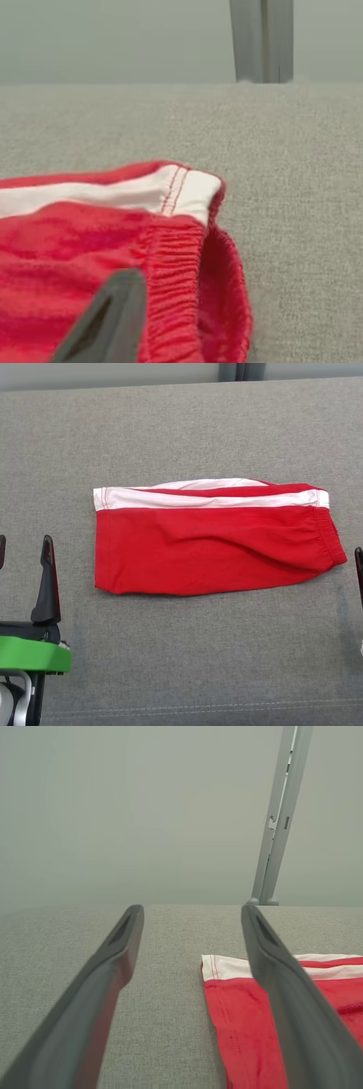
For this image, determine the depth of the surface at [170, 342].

About 6.4 in.

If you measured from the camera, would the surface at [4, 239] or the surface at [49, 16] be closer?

The surface at [4, 239].

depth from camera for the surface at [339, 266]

About 9.3 in.

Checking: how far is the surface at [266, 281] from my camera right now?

About 9.2 in.

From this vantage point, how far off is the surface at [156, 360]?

About 6.2 in.

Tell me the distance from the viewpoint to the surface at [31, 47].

About 30.4 in.

